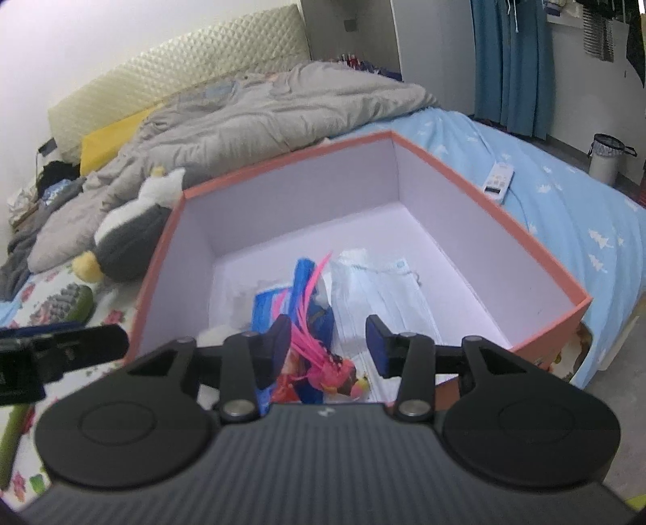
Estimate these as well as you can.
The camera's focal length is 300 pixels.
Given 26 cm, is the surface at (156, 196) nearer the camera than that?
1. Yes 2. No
2
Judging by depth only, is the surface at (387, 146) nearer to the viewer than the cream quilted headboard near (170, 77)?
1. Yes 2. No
1
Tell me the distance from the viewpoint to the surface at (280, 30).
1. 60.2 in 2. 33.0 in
1
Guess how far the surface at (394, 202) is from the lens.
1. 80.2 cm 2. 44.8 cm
2
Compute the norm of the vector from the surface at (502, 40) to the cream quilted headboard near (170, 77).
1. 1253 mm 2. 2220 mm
2
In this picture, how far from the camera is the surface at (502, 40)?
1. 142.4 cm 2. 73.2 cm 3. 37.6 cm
1
